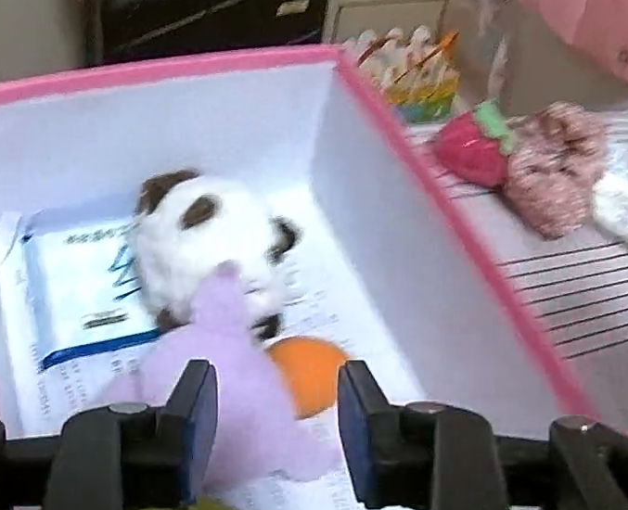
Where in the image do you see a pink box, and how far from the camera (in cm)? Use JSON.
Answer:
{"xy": [456, 237], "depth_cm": 30.3}

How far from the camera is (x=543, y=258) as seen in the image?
44.9cm

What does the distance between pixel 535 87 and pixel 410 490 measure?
1.312m

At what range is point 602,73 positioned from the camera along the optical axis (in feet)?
3.658

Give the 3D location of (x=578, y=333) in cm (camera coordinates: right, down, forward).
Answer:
(16.5, 5.0, 41.1)

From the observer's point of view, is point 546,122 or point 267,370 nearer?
point 267,370

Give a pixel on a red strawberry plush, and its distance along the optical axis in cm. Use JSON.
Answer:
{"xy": [470, 145], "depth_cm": 46.3}

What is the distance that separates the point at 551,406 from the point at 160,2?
0.781 meters

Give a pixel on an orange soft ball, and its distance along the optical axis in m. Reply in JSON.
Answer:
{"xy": [308, 372], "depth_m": 0.320}

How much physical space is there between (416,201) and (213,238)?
0.098 m

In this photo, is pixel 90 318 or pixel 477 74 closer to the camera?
pixel 90 318

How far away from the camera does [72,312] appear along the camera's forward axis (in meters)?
0.341

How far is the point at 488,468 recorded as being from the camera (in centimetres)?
8.9

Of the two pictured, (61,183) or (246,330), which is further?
(61,183)

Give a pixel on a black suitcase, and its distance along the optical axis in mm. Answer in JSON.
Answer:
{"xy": [206, 1], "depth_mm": 894}

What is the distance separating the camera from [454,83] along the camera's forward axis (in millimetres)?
1377

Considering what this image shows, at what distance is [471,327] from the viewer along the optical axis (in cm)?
30.5

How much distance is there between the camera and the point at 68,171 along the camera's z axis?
353 mm

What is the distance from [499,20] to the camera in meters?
1.294

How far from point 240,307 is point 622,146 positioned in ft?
1.223

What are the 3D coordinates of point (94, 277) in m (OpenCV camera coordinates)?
(-0.116, 0.013, 0.356)

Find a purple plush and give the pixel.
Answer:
(234, 376)
